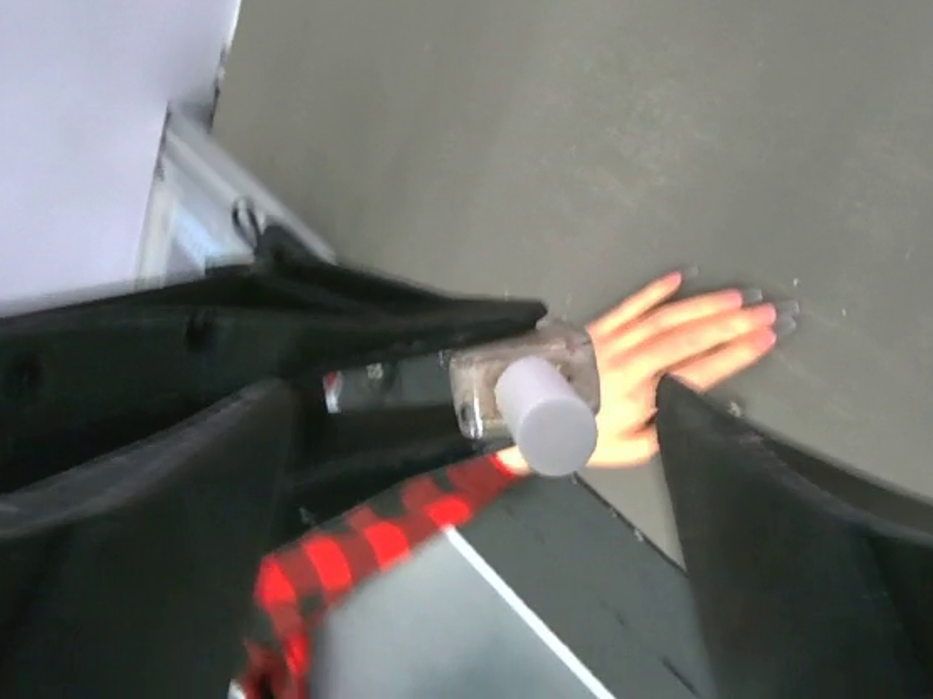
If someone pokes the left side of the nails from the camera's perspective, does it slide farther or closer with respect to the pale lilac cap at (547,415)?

farther

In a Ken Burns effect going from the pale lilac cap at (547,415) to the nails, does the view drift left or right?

right

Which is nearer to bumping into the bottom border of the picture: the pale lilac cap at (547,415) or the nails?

the pale lilac cap

